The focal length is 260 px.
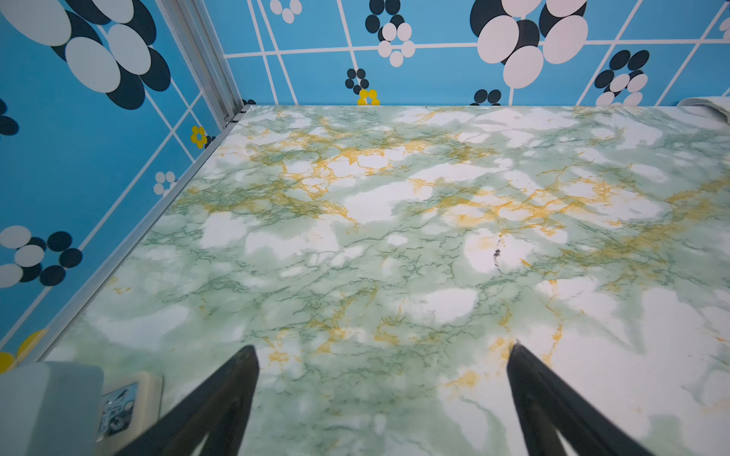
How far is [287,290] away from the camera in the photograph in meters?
0.199

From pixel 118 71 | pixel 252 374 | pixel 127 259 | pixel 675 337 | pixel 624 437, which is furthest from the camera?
pixel 118 71

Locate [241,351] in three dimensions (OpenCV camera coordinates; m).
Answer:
(-0.048, 0.045, 0.089)

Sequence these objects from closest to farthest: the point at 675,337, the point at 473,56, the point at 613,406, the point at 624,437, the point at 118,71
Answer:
1. the point at 624,437
2. the point at 613,406
3. the point at 675,337
4. the point at 118,71
5. the point at 473,56

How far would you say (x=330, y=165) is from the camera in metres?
0.297

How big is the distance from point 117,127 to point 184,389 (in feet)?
0.911

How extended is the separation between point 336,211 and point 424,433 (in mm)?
174

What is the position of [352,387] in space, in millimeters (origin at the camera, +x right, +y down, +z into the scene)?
(-16, 100, 156)

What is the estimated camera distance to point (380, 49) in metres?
0.375

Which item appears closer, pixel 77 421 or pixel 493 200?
pixel 77 421

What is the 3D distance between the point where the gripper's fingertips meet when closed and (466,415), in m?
0.093

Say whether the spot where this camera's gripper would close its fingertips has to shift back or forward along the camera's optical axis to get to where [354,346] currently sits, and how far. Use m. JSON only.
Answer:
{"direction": "forward", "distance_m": 0.078}

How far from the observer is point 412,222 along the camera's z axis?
23.9 centimetres

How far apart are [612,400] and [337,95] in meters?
0.445

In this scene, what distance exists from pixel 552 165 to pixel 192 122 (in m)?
0.482

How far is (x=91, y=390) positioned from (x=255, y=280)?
97 mm

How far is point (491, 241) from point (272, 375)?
191mm

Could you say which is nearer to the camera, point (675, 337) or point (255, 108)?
point (675, 337)

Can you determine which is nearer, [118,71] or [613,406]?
[613,406]

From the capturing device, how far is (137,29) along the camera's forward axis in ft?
0.962

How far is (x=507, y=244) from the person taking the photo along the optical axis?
21.9 centimetres

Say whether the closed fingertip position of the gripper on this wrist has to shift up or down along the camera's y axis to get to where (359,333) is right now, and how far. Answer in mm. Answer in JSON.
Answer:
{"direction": "down", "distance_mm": 27}

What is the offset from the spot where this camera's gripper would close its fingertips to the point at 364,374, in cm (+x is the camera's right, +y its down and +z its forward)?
(-0.8, 4.4, 6.6)

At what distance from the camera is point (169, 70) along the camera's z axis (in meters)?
0.334

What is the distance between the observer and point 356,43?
37.2 cm

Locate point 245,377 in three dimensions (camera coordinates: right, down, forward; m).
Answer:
(-0.048, 0.055, 0.090)

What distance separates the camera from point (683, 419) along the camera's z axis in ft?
0.465
